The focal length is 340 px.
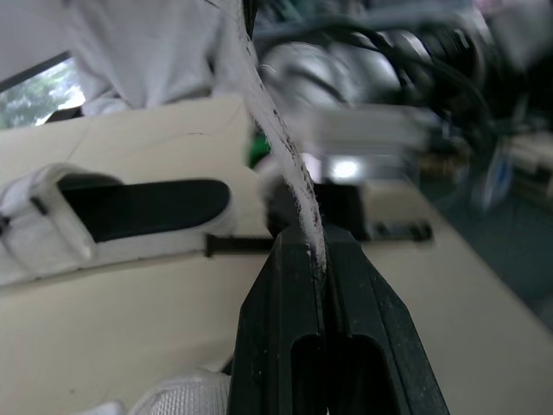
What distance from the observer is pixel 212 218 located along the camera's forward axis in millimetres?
272

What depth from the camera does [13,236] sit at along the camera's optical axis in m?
0.25

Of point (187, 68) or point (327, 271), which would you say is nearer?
point (327, 271)

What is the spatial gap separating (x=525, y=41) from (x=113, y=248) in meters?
0.34

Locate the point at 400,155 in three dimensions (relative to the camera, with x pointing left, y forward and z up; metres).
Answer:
(-0.043, 0.118, 0.018)

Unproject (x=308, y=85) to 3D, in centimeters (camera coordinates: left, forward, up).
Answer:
(-1.7, 18.5, 6.6)

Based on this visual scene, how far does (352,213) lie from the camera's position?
0.17m

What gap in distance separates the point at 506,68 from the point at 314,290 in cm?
25.6

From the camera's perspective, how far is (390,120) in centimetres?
11.7

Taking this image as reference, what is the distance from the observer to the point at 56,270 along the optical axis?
265mm

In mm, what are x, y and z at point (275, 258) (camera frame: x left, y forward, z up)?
(1, 74, -11)

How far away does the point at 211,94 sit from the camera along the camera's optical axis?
934 millimetres

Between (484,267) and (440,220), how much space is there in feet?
0.18

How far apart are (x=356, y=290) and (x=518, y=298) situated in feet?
0.72

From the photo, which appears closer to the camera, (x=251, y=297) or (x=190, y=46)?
(x=251, y=297)

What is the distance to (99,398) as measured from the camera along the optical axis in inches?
7.53

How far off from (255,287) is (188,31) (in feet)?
3.19

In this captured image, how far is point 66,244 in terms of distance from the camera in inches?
10.10

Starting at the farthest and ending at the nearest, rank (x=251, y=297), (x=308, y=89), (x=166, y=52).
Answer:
(x=166, y=52), (x=308, y=89), (x=251, y=297)

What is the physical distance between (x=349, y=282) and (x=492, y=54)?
0.25 metres

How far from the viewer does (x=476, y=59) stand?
0.23 metres

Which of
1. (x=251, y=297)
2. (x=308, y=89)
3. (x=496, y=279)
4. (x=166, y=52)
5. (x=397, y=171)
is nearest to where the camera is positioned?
(x=251, y=297)
